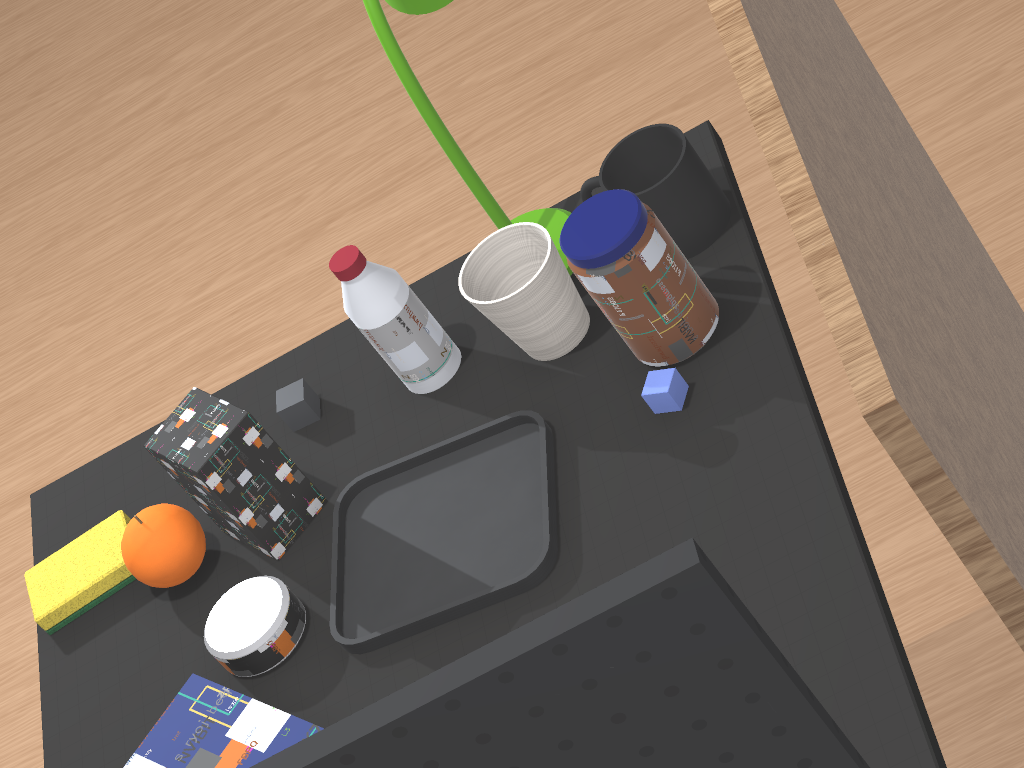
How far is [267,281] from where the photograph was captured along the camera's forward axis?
4.573 metres

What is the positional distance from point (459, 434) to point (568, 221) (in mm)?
224

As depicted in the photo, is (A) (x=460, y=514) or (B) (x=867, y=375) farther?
(A) (x=460, y=514)

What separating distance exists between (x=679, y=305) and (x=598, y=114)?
1962 mm

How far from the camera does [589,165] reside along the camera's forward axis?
4.353m

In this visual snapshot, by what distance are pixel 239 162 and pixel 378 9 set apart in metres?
2.282

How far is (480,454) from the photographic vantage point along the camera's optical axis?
257.5cm

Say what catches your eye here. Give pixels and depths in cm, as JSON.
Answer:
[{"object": "mug", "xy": [667, 185], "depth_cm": 255.2}, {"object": "block", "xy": [298, 405], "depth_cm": 270.8}]

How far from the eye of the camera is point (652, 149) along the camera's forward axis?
2624mm

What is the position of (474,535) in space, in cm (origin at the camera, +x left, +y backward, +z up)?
(3.1, -251.3, -12.6)

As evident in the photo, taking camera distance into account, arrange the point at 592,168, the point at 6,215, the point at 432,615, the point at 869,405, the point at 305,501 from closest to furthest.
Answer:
the point at 869,405 < the point at 432,615 < the point at 305,501 < the point at 592,168 < the point at 6,215

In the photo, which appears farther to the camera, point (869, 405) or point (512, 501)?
point (512, 501)

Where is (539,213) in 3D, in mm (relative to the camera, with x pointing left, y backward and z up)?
(-25, -2722, 153)

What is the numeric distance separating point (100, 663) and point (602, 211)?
2.007 feet

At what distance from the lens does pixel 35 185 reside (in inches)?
200.43

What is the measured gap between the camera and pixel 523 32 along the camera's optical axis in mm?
4651

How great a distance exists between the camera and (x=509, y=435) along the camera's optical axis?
8.437 ft

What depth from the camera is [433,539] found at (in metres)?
2.536
